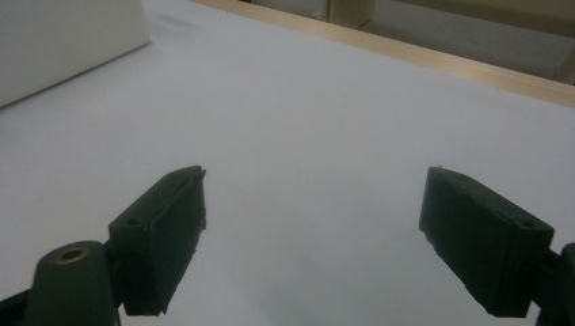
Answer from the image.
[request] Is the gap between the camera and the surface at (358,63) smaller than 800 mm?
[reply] Yes.
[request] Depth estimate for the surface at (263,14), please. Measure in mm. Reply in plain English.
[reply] Roughly 528 mm.
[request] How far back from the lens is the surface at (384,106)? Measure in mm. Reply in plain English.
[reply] Roughly 297 mm from the viewpoint.
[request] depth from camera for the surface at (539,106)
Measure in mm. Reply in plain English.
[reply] It's about 292 mm away.
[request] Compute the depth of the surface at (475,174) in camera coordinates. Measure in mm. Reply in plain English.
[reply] About 233 mm.
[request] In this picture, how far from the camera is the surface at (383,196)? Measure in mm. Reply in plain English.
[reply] The depth is 221 mm.
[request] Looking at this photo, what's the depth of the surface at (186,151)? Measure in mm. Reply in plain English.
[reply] Close to 256 mm.
